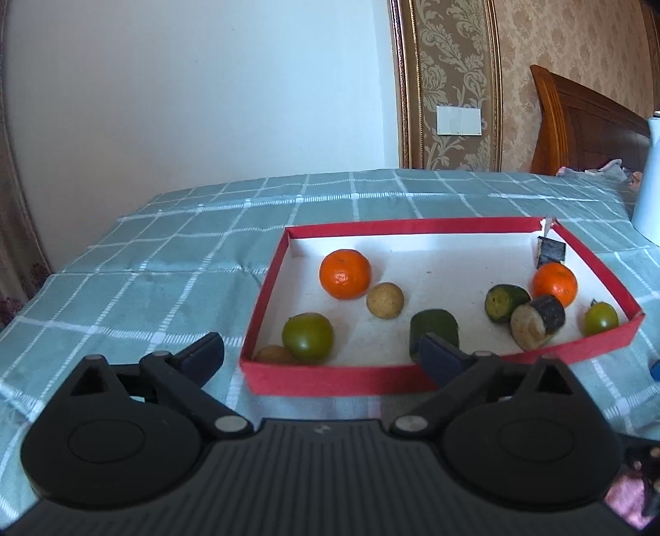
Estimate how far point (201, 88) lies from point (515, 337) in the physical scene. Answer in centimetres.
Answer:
87.5
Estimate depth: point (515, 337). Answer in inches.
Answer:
7.6
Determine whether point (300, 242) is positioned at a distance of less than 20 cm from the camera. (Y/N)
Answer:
N
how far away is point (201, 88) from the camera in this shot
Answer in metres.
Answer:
0.701
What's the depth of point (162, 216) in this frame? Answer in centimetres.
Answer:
51.2
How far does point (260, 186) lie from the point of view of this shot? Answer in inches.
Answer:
23.8
